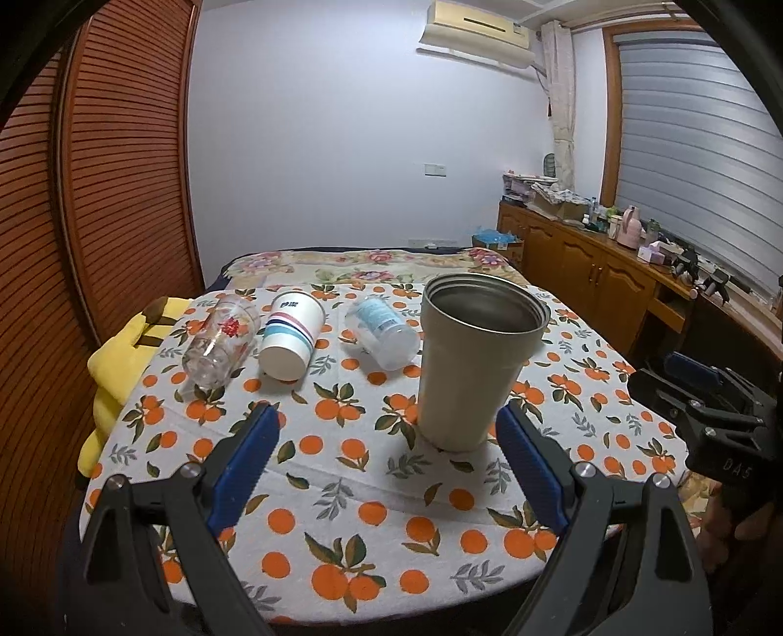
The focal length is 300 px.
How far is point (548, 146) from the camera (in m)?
2.018
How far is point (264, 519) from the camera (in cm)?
17.3
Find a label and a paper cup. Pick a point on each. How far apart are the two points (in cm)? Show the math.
Label: pixel (373, 312), depth ≈ 33.6 cm
Paper cup: pixel (297, 316), depth ≈ 31.0 cm
Gap across the image ≈ 8.0 cm
Depth gap = 33.6 − 31.0 = 2.6 cm
Total distance = √(gap across the image² + depth gap²) = √(8.0² + 2.6²) = 8.4 cm
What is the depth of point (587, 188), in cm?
168.3
